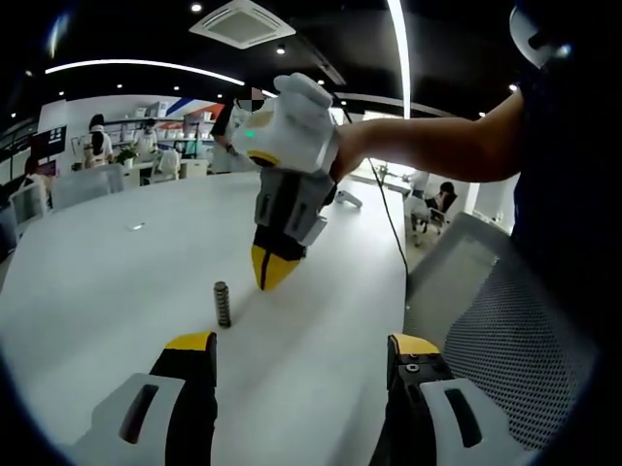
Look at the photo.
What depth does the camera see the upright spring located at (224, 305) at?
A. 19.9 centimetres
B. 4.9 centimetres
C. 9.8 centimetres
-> A
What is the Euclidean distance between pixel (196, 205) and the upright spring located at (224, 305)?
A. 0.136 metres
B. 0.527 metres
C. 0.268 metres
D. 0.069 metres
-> B
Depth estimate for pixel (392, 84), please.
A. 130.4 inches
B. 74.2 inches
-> A
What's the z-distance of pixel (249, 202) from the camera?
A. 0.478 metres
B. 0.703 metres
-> B
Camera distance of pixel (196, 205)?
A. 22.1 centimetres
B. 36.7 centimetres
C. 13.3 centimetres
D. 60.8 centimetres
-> D
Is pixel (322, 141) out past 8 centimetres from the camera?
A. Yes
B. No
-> A
